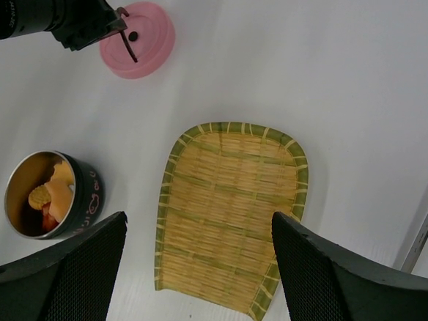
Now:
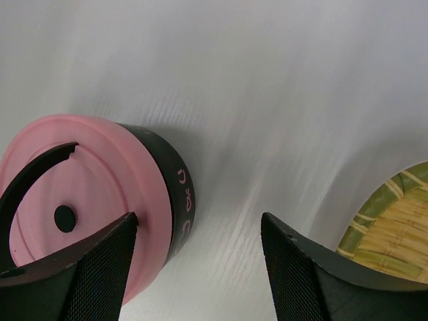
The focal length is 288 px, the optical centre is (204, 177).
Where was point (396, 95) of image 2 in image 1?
[192, 113]
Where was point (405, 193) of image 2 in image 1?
[187, 143]
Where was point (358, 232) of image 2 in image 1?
[172, 163]
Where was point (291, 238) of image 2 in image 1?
on the gripper
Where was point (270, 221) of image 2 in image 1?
on the gripper
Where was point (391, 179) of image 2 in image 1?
[179, 137]
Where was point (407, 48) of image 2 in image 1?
[193, 95]
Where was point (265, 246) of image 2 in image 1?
on the gripper
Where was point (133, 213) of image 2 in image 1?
on the gripper
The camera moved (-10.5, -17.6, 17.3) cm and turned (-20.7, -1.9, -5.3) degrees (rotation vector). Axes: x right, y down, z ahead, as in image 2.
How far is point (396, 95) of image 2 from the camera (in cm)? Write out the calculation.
Match in image 1: (192, 113)
Lens distortion: small
Without the rotation = (192, 113) rotated by (20.7, 1.9, 5.3) degrees = (213, -12)
Disparity in x = 213 - 396 = -183 px
Pixels from centre = 213 - 204 = 9 px
Depth = (focal length × move right - pixels from centre × move ahead) / disparity = (288 × (-10.5) - 9 × 17.3) / (-183) = (-3024 - 155.7) / (-183) = -3179.7 / (-183) = 17.4 cm
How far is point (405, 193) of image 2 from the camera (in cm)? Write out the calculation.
Match in image 1: (187, 143)
Lens distortion: small
Without the rotation = (187, 143) rotated by (20.7, 1.9, 5.3) degrees = (204, 27)
Disparity in x = 204 - 405 = -201 px
Pixels from centre = 204 - 204 = 0 px
Depth = (focal length × move right - pixels from centre × move ahead) / disparity = (288 × (-10.5) - 0 × 17.3) / (-201) = (-3024 - 0) / (-201) = -3024 / (-201) = 15.0 cm
